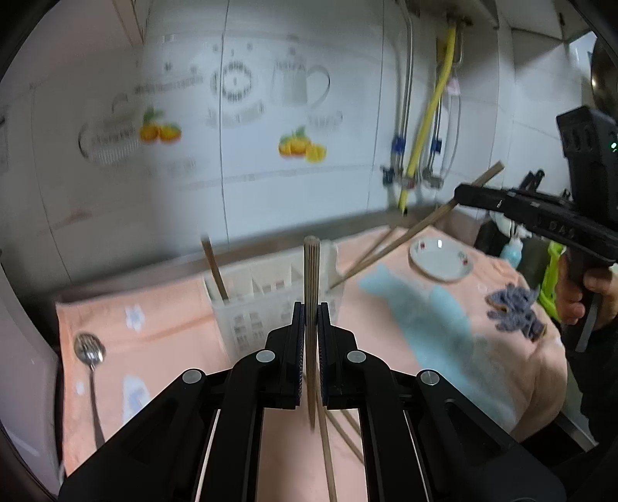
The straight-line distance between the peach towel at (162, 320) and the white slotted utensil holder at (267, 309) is 22 cm.
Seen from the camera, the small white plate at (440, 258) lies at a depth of 58 cm.
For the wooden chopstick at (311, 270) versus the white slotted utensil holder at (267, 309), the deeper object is the white slotted utensil holder.
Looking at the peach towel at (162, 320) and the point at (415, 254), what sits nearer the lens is the peach towel at (162, 320).
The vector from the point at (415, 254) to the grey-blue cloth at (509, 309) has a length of 29 cm.
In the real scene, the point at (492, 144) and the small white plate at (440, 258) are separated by 37 cm, point to point.
